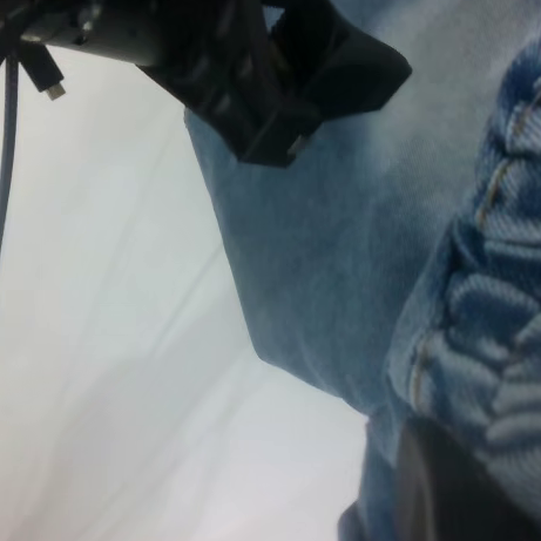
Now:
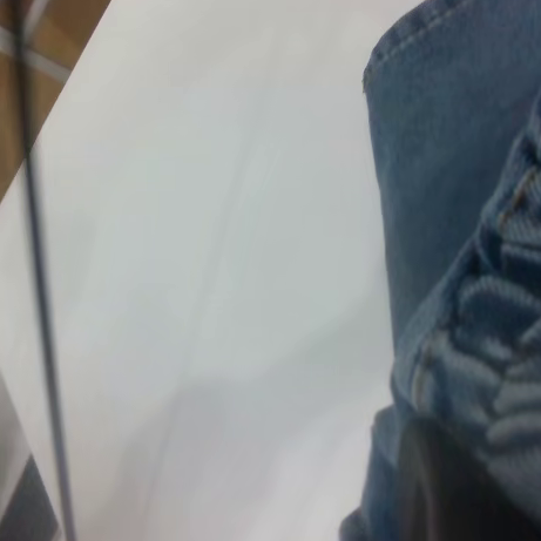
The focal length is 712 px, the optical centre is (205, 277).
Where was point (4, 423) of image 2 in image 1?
out of view
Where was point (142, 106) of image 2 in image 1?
[26, 133]
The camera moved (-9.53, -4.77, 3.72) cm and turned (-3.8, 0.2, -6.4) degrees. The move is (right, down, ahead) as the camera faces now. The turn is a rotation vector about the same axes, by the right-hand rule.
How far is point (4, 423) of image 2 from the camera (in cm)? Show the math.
In image 1: out of view, so can't triangulate
Depth by eye ≈ 139.2 cm
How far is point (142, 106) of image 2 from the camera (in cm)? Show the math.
In image 1: (26, 133)
Lens distortion: small
Without the rotation = (26, 133) rotated by (3.8, -0.2, 6.4) degrees = (40, 63)
Shift in x = 40 - 142 = -102 px
Pixels from centre = 40 - 205 = -165 px
Depth = (focal length * move right - pixels from centre * move ahead) / shift = (712 * (-9.53) - (-165) * 3.72) / (-102) = (-6785.36 - (-613.8)) / (-102) = -6171.56 / (-102) = 60.5 cm
